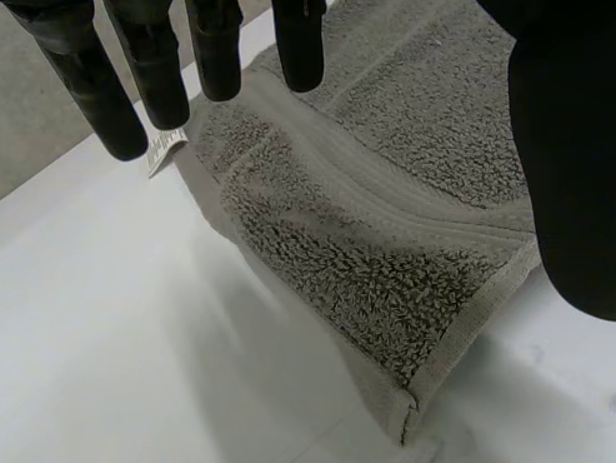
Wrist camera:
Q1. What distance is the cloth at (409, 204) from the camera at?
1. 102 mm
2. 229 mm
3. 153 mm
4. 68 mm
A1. 2

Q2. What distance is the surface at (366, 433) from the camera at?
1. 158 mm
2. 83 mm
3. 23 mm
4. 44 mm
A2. 1

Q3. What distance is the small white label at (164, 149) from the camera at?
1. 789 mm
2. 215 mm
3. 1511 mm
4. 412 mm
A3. 4

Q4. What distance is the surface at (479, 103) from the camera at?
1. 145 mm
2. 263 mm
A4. 2

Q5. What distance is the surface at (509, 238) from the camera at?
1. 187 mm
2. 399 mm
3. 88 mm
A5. 1

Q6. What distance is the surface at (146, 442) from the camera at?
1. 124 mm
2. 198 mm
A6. 2

